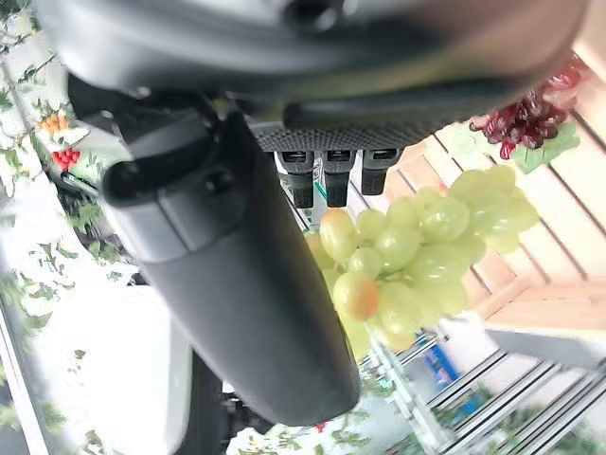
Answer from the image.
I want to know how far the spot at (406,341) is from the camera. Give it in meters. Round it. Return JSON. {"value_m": 0.13}
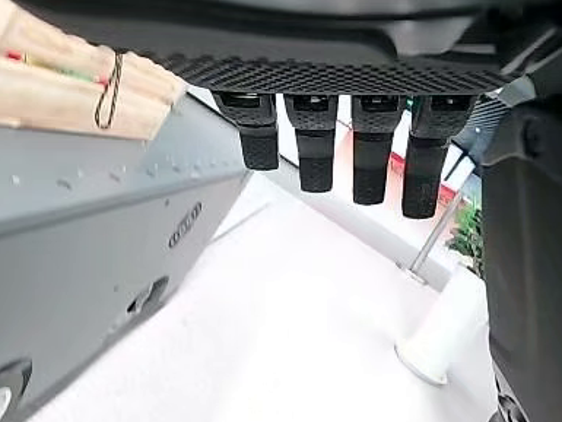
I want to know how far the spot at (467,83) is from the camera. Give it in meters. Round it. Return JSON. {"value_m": 0.07}
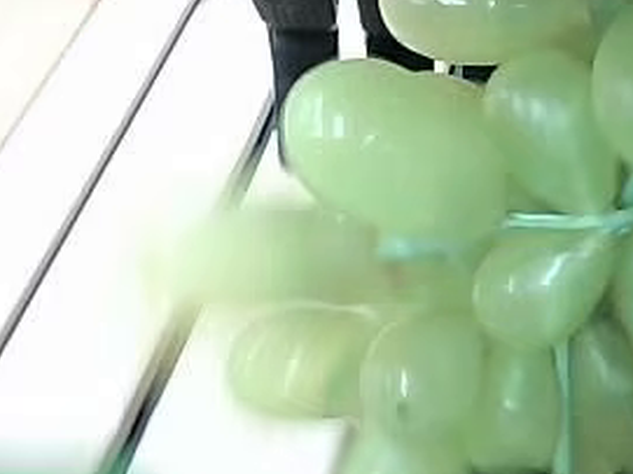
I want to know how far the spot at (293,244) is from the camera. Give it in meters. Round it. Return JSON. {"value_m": 0.15}
